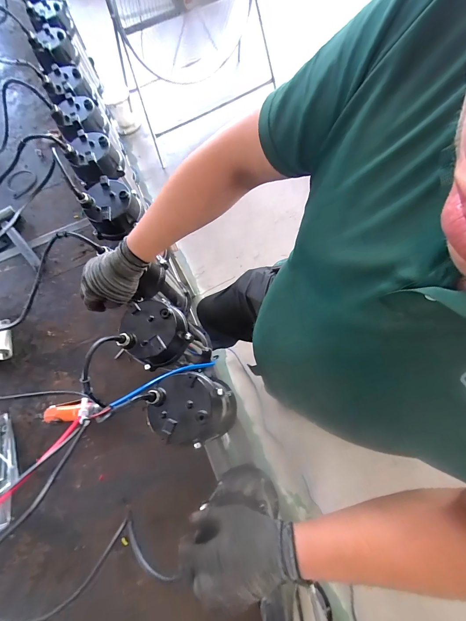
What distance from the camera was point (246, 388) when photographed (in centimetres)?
144.8

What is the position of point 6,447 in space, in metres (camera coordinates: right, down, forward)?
(-0.552, 0.334, 0.701)

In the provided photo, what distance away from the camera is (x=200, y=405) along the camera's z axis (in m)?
0.473

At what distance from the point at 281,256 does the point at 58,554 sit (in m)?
1.562

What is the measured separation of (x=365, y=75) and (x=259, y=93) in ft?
7.156

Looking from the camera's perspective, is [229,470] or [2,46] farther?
[2,46]

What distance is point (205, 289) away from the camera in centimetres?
170.1

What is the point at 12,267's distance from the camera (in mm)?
901

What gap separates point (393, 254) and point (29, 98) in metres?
1.520

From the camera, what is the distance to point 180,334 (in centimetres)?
54.8

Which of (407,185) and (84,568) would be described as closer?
(407,185)

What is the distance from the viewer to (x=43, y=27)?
866 mm

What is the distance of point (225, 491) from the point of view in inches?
24.38

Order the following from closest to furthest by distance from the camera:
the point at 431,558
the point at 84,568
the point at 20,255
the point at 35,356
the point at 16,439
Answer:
the point at 431,558 < the point at 84,568 < the point at 16,439 < the point at 35,356 < the point at 20,255

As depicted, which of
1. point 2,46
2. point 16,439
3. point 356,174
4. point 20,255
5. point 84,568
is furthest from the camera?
point 2,46

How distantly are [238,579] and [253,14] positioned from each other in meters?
2.852

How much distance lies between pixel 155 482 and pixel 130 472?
0.068 metres

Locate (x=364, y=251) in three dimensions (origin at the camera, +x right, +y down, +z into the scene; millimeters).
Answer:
(122, -55, 267)

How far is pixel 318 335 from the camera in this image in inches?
14.18

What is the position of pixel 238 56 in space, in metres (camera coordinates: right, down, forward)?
(0.042, -1.809, 2.045)

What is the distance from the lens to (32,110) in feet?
3.653

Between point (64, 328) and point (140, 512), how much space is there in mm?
516

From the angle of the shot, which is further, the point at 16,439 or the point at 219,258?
the point at 219,258
